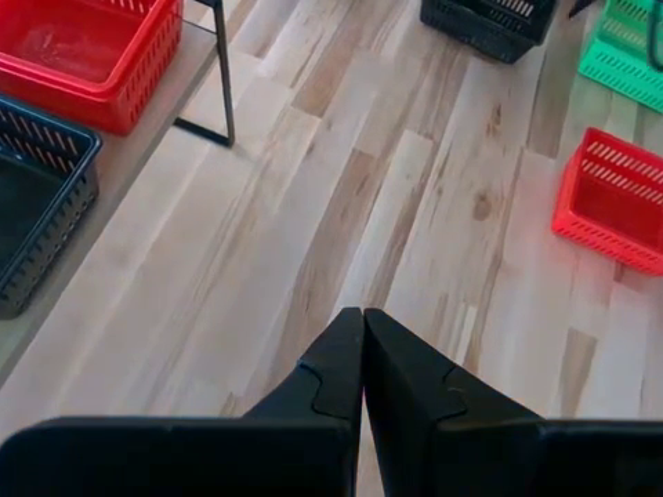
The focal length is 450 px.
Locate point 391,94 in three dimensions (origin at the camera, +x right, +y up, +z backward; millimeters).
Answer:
(71, 181, -527)

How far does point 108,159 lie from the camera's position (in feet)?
0.924

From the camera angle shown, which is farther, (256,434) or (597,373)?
(597,373)

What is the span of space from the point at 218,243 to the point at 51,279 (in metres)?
0.187

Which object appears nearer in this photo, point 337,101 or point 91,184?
point 91,184

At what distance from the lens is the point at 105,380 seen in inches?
14.63

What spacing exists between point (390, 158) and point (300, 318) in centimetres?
20.5

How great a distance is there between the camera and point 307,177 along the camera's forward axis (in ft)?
1.545

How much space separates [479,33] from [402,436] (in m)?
0.581

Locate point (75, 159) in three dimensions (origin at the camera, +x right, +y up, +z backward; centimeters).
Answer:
(-14.9, 5.2, -25.8)

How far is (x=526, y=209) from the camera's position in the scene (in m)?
0.498

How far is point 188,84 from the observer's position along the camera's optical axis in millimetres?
314

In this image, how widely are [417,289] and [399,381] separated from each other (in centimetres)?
38.0

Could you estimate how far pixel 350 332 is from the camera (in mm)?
89

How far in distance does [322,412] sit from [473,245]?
43.9cm

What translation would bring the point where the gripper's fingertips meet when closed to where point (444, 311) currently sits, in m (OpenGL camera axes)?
(0.101, -0.042, -0.331)

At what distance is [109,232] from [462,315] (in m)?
0.348

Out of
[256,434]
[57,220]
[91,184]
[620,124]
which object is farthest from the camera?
[620,124]

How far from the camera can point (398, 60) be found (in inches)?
21.58

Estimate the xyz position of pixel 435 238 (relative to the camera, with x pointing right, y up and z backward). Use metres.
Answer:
(0.109, 0.011, -0.467)

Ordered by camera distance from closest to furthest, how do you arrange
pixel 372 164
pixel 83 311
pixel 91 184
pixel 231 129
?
pixel 91 184 → pixel 83 311 → pixel 231 129 → pixel 372 164

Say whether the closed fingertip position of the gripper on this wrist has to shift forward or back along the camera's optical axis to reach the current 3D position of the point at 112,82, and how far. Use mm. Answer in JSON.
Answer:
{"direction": "forward", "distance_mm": 127}

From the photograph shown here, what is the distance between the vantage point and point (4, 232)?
0.849 feet

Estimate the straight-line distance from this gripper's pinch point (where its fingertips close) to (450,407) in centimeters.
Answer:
4.9

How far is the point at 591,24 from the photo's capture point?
0.626 meters

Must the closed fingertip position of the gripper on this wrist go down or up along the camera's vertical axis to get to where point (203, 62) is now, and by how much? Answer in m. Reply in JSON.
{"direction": "up", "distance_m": 0.155}

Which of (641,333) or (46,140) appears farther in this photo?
(641,333)
